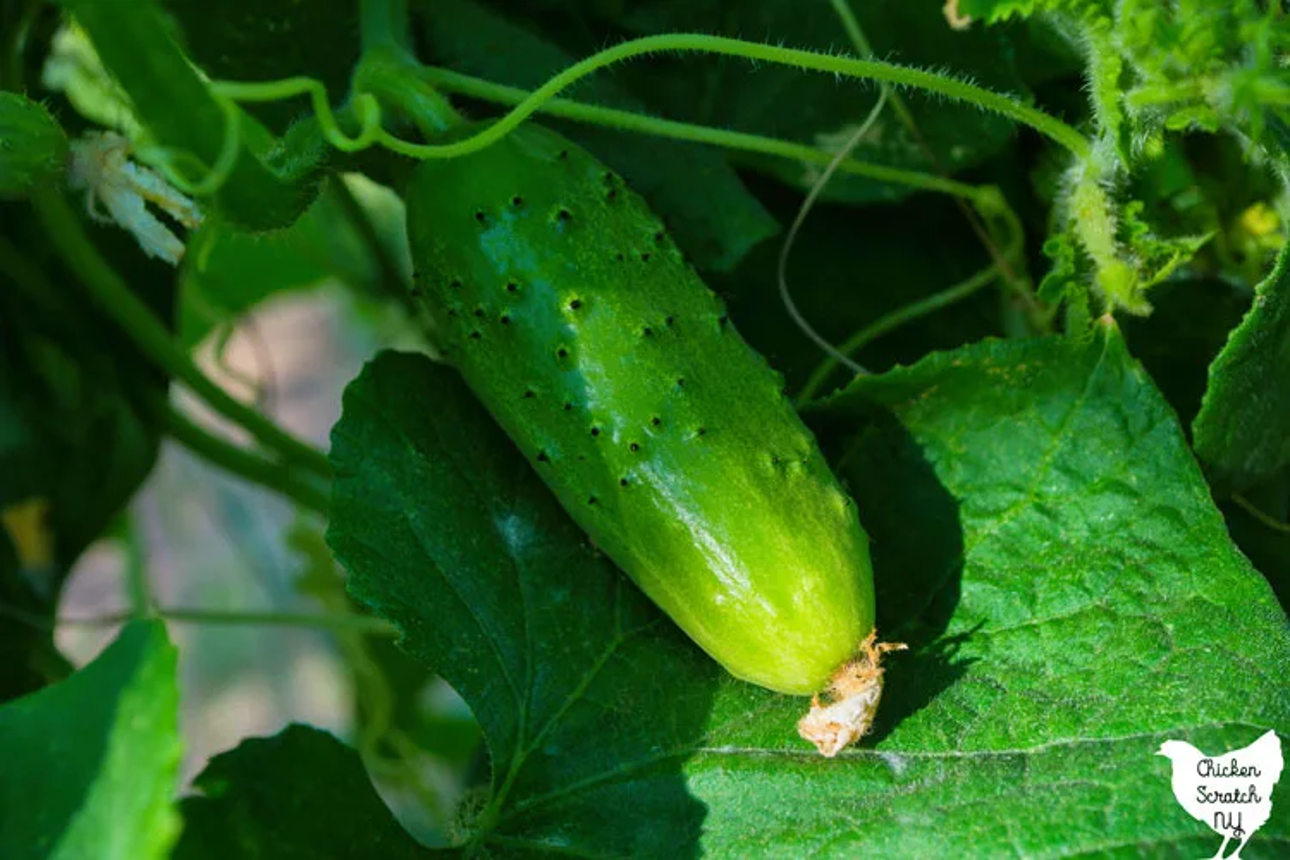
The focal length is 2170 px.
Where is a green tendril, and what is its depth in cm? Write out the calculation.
Location: (625, 54)
Endpoints: (212, 88), (1072, 129)
Apparent size = sqrt((1072 - 212)**2 + (129 - 88)**2) = 861 px
Physical size ~ 13.5 cm
Distance = focal length * physical size / apparent size = 2170 * 13.5 / 861 = 34.0 cm
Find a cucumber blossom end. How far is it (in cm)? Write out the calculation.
Location: (848, 700)
Endpoints: (817, 749), (886, 642)
Apparent size = sqrt((886 - 817)**2 + (749 - 642)**2) = 127 px
Physical size ~ 1.9 cm
Distance = focal length * physical size / apparent size = 2170 * 1.9 / 127 = 32.5 cm
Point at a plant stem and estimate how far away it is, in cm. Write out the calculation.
Location: (694, 135)
Endpoints: (420, 73), (977, 191)
Apparent size = sqrt((977 - 420)**2 + (191 - 73)**2) = 569 px
Physical size ~ 9.6 cm
Distance = focal length * physical size / apparent size = 2170 * 9.6 / 569 = 36.6 cm
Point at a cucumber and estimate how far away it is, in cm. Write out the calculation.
Location: (640, 403)
Endpoints: (454, 160), (841, 666)
Apparent size = sqrt((841 - 454)**2 + (666 - 160)**2) = 637 px
Physical size ~ 10.1 cm
Distance = focal length * physical size / apparent size = 2170 * 10.1 / 637 = 34.4 cm
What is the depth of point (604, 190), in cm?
35.4
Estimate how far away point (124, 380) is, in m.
0.441
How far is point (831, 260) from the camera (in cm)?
42.4
